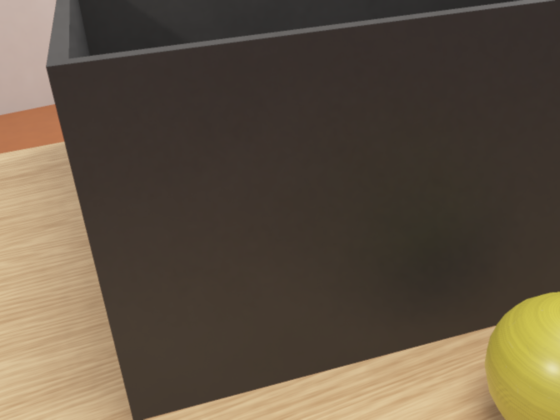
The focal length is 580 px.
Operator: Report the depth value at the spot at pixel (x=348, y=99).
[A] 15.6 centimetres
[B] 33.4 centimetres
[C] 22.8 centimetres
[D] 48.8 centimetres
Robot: C
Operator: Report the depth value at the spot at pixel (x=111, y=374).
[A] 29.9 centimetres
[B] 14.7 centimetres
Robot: A
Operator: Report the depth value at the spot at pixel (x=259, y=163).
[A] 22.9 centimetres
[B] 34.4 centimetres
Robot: A
